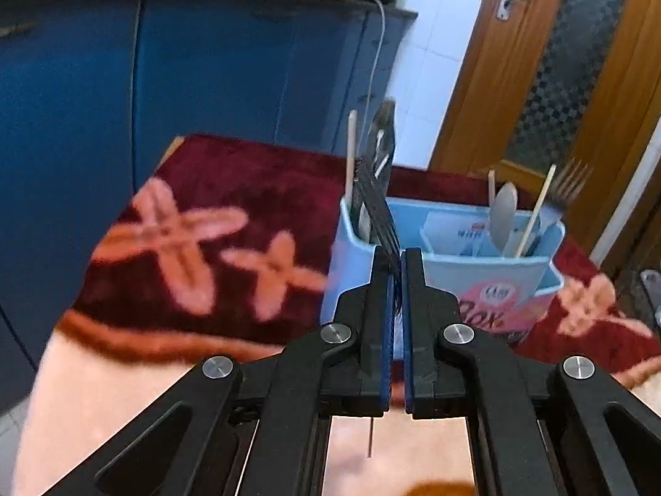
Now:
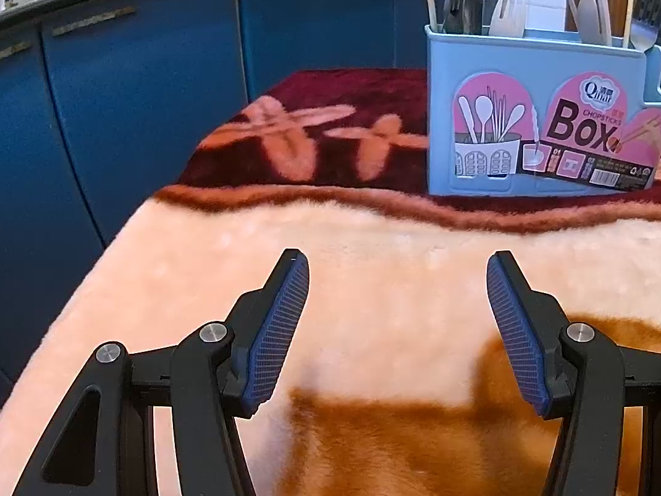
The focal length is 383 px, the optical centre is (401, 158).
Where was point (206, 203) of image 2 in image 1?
[118, 350]
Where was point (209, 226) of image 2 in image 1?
[128, 384]
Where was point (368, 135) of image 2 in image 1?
[263, 266]
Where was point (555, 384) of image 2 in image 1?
on the gripper
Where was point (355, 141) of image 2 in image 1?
[252, 275]
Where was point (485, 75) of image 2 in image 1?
hidden
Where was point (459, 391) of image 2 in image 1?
out of view
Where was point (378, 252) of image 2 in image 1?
hidden
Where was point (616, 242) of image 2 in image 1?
hidden
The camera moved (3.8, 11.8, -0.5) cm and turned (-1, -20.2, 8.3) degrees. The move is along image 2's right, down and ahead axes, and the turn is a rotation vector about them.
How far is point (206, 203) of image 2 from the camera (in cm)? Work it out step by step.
In image 1: (118, 350)
Lens distortion: too large to triangulate
Depth ≈ 24.2 cm
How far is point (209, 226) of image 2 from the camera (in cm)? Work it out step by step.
In image 1: (128, 384)
Lens distortion: too large to triangulate
Depth ≈ 21.9 cm
